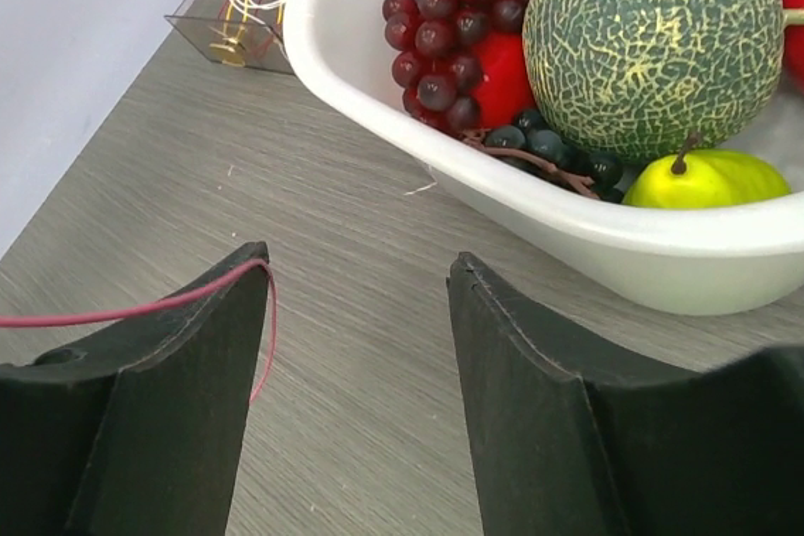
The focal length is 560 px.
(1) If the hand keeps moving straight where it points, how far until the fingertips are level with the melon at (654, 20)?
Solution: around 4.4in
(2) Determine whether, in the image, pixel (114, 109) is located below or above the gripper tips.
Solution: above
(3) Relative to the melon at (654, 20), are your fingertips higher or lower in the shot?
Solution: lower
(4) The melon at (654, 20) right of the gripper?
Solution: yes
